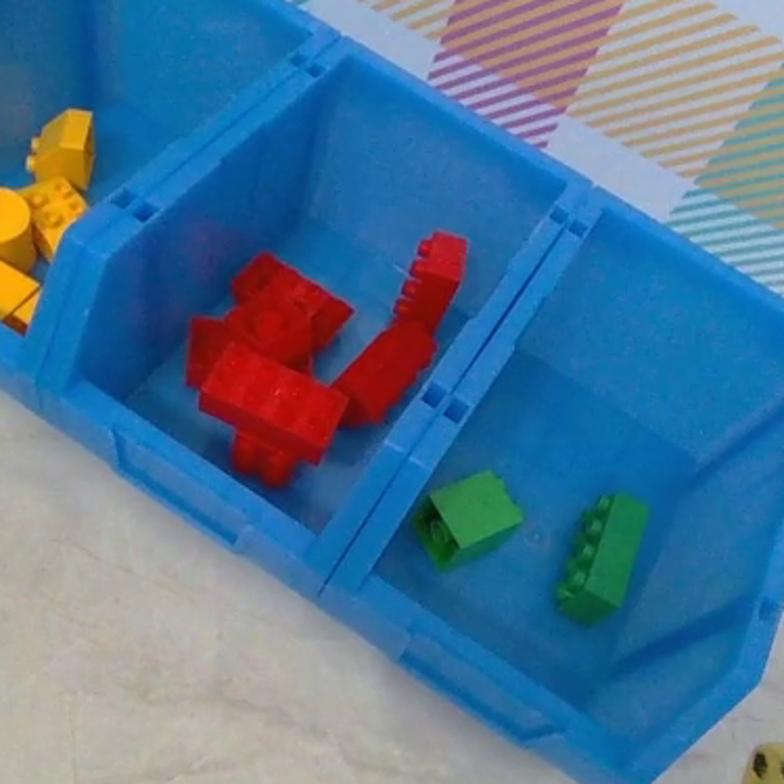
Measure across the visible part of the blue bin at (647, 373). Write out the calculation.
True size: about 15.0 cm
Edge pixels: (453, 393), (782, 603)
Size in pixels = sqrt((782 - 453)^2 + (603 - 393)^2) = 390 px
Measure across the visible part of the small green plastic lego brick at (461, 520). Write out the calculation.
True size: about 4.9 cm
Edge pixels: (424, 542), (510, 494)
Size in pixels = sqrt((510 - 424)^2 + (542 - 494)^2) = 98 px
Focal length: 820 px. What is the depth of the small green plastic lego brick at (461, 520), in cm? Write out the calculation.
Distance = focal length * true size / size in pixels = 820 * 4.9 / 98 = 41.0 cm
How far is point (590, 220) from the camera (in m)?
0.40
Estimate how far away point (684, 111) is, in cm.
46.1
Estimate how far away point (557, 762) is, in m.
0.35
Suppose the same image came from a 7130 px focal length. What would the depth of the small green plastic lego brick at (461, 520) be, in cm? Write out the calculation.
Distance = focal length * true size / size in pixels = 7130 * 4.9 / 98 = 356.5 cm
